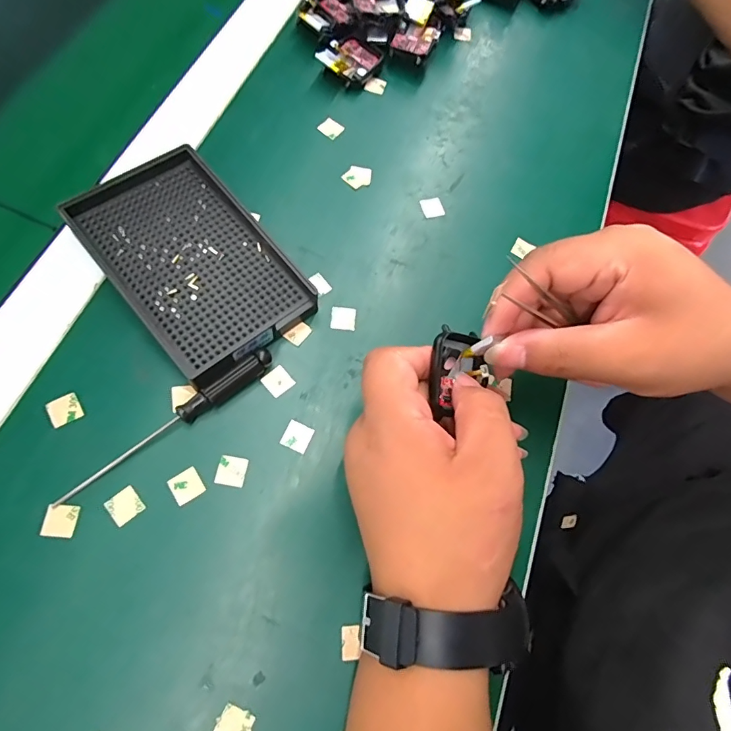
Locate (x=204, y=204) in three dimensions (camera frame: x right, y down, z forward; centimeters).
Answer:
(-10.4, -10.4, 28.9)

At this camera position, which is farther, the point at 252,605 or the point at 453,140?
the point at 453,140

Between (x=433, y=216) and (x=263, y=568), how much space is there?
0.839ft

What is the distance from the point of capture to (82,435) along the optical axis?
0.805 ft

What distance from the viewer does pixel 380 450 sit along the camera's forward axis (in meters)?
0.192

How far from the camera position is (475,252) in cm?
32.6

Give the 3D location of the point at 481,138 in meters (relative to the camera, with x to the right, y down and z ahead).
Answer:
(0.094, -0.183, 0.361)

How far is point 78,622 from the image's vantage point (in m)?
0.217

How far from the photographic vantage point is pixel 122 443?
24.7 cm

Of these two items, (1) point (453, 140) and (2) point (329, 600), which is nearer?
(2) point (329, 600)

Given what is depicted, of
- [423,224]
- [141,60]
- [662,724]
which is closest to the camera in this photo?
[662,724]

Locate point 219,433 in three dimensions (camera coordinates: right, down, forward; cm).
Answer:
(-8.3, 3.8, 25.5)

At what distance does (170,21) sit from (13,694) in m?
0.519

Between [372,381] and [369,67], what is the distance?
0.291 metres

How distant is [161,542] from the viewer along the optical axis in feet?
0.761

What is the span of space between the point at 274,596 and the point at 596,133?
1.407 ft

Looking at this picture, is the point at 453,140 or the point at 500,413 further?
the point at 453,140

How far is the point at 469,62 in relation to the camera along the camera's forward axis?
0.390 m

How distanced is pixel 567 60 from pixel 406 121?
0.596ft

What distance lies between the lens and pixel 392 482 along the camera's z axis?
0.188 meters

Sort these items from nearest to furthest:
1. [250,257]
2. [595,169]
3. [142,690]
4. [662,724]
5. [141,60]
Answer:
[662,724] → [142,690] → [250,257] → [595,169] → [141,60]

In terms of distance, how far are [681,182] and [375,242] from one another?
2.039 feet

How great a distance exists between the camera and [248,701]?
216 millimetres
